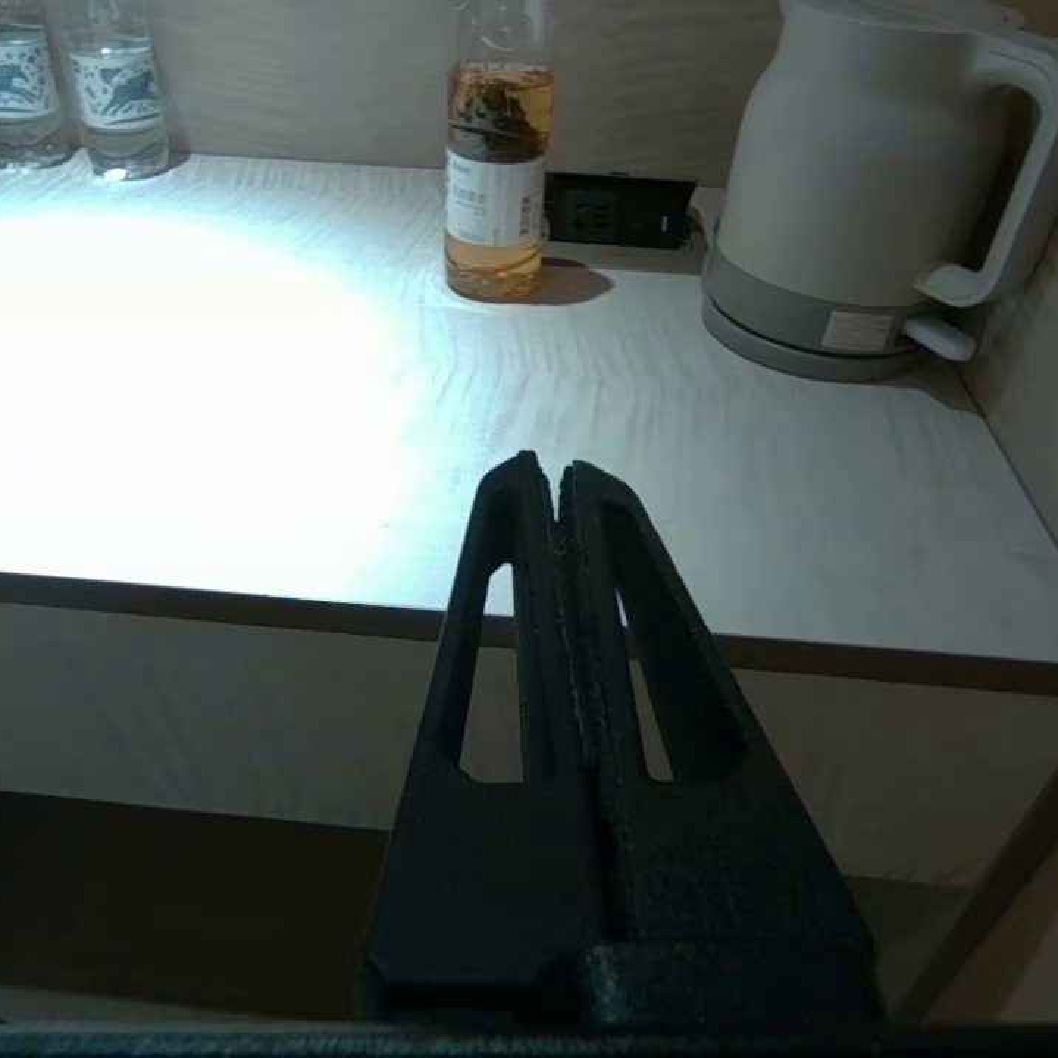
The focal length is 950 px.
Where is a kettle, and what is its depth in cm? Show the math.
Location: (872, 134)
Edges: (740, 137), (1045, 239)
Apparent size = sqrt((1045 - 740)^2 + (239 - 137)^2) = 322 px
Actual size ≈ 16.8 cm
Distance from the camera = focal length * actual size / apparent size = 950 * 16.8 / 322 = 49.6 cm
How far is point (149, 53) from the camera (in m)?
0.72
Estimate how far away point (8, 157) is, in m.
0.76
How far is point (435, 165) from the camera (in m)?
0.79
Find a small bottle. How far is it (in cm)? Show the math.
Location: (127, 83)
Edges: (76, 93), (157, 81)
Apparent size = sqrt((157 - 76)^2 + (93 - 81)^2) = 82 px
Actual size ≈ 6.1 cm
Distance from the camera = focal length * actual size / apparent size = 950 * 6.1 / 82 = 70.7 cm
